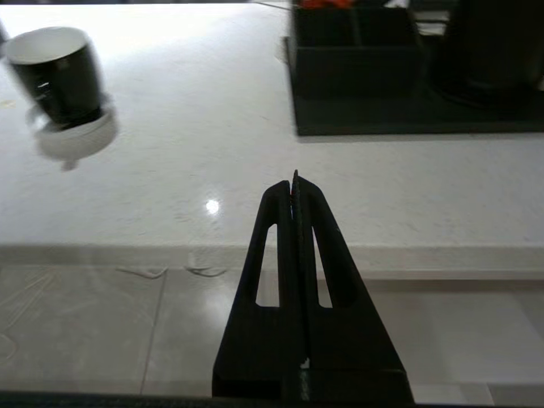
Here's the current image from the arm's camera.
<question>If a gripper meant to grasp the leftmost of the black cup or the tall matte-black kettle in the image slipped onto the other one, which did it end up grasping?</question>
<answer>The tall matte-black kettle.</answer>
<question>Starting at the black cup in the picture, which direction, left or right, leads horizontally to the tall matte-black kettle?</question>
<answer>Right.</answer>
